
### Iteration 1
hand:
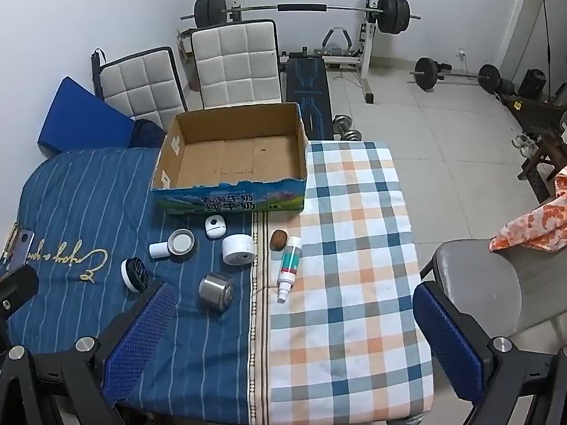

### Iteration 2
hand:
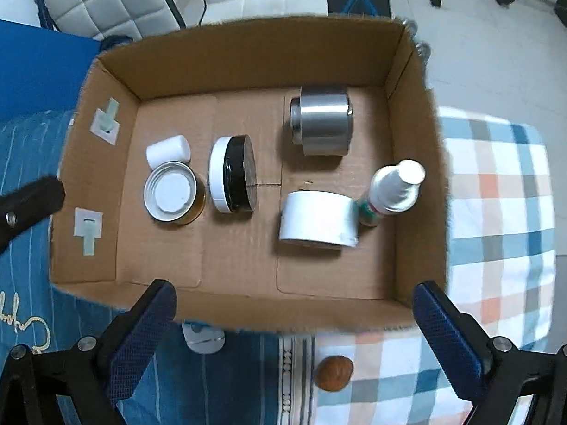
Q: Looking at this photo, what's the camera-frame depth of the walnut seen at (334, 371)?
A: 24.7 centimetres.
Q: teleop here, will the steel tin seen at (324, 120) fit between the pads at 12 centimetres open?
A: Yes.
